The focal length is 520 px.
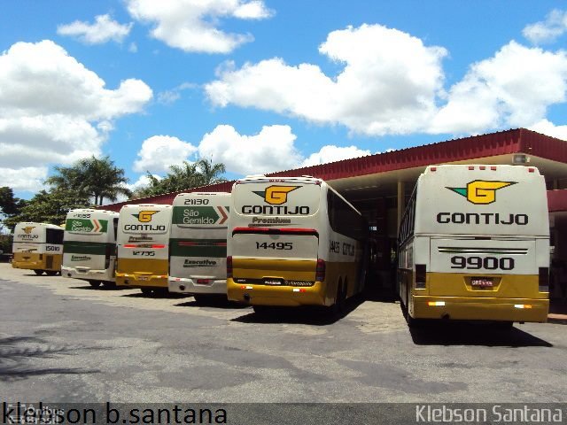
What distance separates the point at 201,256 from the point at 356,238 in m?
5.25

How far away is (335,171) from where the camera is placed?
20266mm

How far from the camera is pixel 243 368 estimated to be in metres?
7.12

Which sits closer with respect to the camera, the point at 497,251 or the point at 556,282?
the point at 497,251

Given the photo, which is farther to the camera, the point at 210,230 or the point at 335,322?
the point at 210,230

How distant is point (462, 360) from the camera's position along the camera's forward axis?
8055 mm

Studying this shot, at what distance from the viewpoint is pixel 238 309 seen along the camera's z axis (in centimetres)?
1558

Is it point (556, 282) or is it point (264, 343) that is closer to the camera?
point (264, 343)

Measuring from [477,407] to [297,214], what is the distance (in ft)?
23.8

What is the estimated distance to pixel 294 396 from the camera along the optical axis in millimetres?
5750

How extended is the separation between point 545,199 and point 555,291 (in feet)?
41.7

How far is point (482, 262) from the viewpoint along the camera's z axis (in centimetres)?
954

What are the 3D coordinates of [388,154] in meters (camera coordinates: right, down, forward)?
(3.62, -2.00, 18.09)

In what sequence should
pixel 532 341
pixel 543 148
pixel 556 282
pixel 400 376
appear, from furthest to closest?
pixel 556 282
pixel 543 148
pixel 532 341
pixel 400 376

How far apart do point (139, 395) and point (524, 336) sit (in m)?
8.35

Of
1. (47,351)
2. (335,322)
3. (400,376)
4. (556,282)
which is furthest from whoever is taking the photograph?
(556,282)

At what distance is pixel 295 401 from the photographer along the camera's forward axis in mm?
5535

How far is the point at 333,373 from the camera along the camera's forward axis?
23.0 feet

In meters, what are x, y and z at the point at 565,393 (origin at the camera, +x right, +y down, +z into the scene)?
(3.27, 2.10, 6.08)

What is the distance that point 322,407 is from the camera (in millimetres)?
5328

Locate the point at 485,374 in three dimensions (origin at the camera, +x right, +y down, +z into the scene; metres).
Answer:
(2.72, 2.18, 7.04)

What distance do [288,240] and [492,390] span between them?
657 centimetres

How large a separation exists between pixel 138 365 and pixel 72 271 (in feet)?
58.0
